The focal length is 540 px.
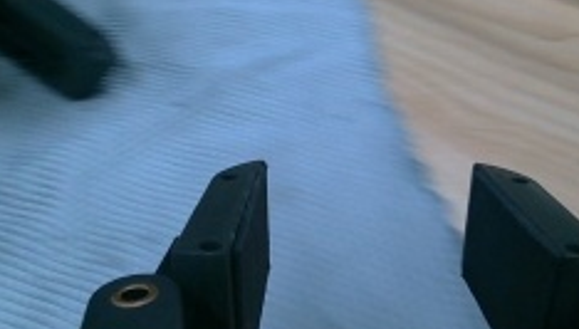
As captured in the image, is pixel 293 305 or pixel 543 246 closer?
pixel 543 246

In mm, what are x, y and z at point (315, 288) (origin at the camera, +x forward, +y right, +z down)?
(146, 7, 34)

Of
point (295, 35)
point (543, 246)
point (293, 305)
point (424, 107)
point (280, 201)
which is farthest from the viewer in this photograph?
point (295, 35)

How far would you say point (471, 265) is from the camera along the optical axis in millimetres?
103

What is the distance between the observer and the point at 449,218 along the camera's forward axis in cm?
15.6

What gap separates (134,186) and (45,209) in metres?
0.028

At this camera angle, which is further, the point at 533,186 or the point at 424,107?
the point at 424,107

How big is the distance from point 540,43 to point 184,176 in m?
0.145

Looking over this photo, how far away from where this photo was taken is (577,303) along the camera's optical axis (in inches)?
2.77

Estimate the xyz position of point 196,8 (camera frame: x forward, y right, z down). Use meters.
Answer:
(0.245, -0.041, -0.069)

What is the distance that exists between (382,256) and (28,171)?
122 mm

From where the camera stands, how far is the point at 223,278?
7.3 cm

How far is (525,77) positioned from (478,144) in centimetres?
4.0

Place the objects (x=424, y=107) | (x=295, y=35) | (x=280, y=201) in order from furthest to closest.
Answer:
1. (x=295, y=35)
2. (x=424, y=107)
3. (x=280, y=201)

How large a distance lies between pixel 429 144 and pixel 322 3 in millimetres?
94

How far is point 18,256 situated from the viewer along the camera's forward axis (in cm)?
16.4

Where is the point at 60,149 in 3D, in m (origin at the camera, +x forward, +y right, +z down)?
(0.193, -0.079, -0.005)

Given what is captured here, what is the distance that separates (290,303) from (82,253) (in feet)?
0.213

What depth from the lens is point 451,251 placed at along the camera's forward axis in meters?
0.149

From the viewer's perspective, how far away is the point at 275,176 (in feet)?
0.571

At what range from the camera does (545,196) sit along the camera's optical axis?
0.087 m

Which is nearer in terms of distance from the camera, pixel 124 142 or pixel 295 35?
pixel 124 142

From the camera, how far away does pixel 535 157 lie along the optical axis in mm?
169
